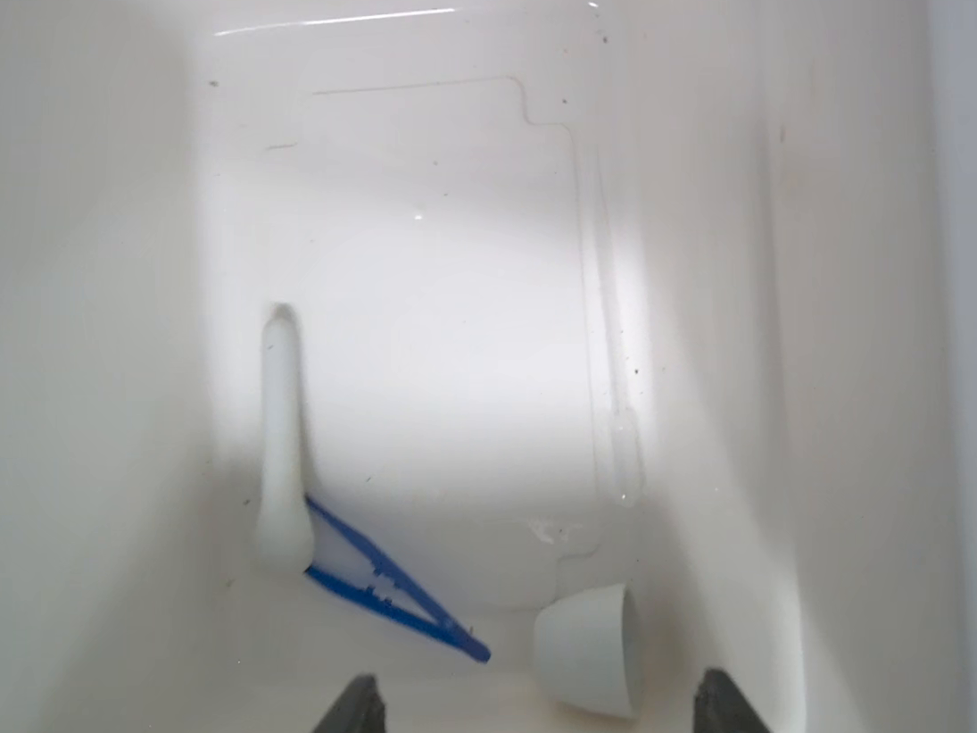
When packing items in order from the camera's right side to its left side, would the gripper be packed before the white pestle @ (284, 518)?
Answer: Yes
Suppose the image is cut in two down the middle and only the right piece is saved. Is the white pestle in the saved piece?
Answer: No
